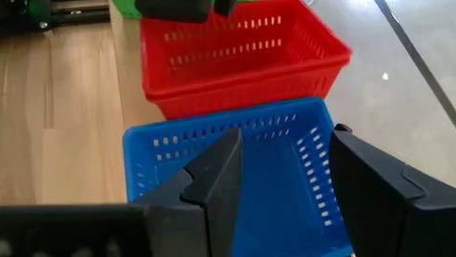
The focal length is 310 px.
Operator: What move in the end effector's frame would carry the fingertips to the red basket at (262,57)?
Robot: left by 0.9 centimetres, down by 4.2 centimetres, forward by 26.9 centimetres
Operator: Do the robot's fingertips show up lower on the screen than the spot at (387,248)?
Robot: no
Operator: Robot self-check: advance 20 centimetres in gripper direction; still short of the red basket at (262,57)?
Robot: yes
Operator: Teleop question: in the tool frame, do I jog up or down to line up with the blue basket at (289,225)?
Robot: down
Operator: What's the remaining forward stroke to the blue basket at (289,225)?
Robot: 10.2 centimetres
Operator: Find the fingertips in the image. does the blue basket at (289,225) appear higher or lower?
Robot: lower
